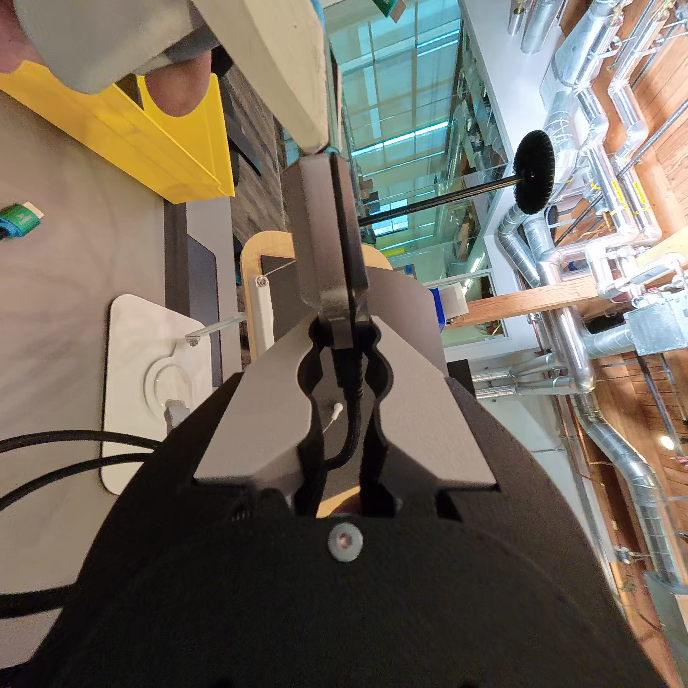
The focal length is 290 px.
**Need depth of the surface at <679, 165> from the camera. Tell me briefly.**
Somewhere near 231.5 centimetres.

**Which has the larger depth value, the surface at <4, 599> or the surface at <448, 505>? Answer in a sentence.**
I think the surface at <4, 599>.

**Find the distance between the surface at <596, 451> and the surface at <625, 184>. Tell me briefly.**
Looks like 265.1 centimetres.

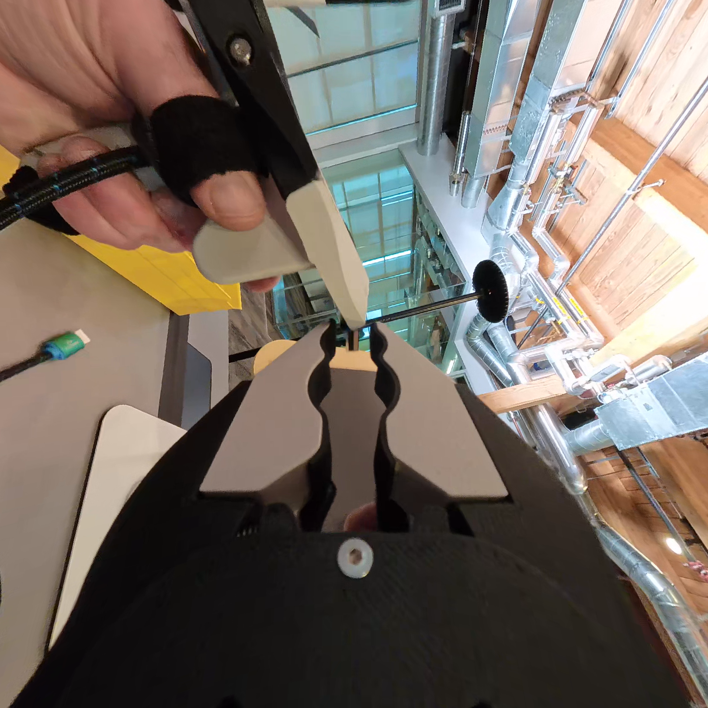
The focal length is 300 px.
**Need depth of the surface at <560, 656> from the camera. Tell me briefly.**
Somewhere near 4.0 centimetres.

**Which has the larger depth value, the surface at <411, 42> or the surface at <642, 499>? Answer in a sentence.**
I think the surface at <411, 42>.

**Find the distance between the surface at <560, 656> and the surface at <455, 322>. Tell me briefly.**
Looks like 436.2 centimetres.

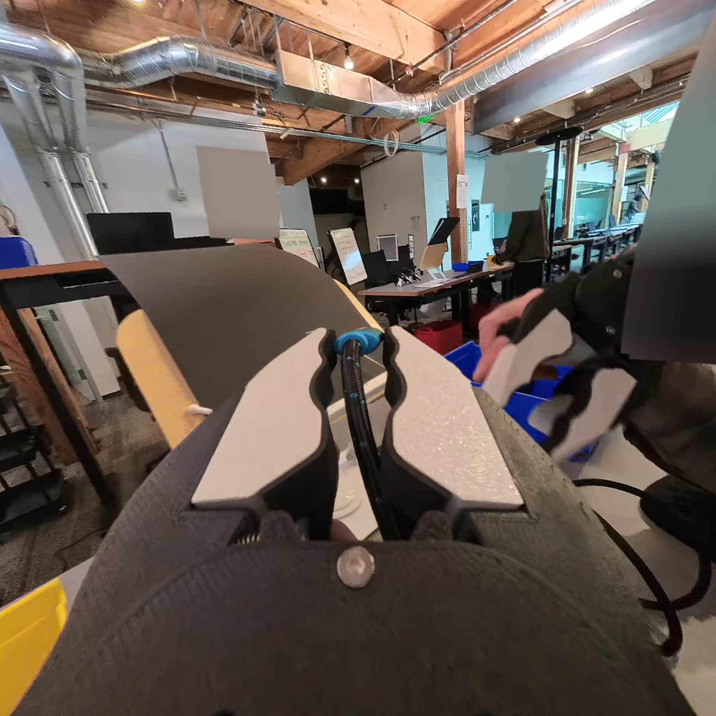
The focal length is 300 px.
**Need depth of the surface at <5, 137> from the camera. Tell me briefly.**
Somewhere near 245.9 centimetres.

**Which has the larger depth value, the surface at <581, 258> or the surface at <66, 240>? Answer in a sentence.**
I think the surface at <581, 258>.

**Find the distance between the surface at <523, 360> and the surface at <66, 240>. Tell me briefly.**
Looks like 451.2 centimetres.

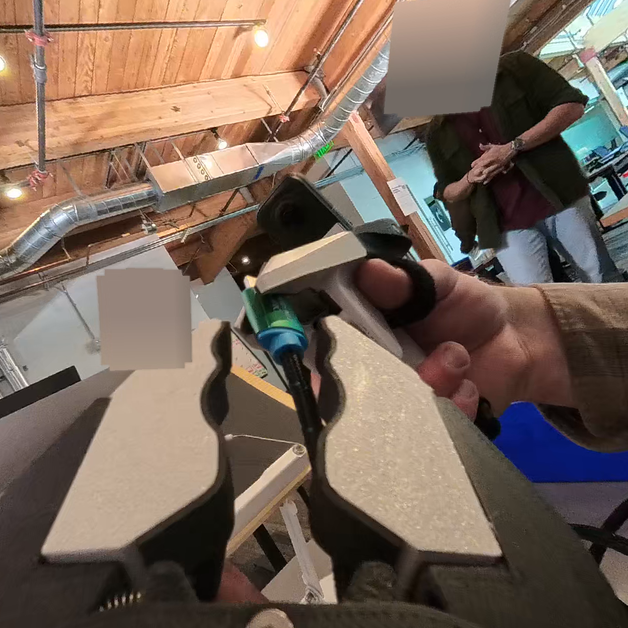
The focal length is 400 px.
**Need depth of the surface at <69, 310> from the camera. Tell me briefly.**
Somewhere near 423.3 centimetres.

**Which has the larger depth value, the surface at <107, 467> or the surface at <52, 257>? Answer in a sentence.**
I think the surface at <52, 257>.

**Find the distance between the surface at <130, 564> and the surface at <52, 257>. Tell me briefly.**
Looks like 445.3 centimetres.

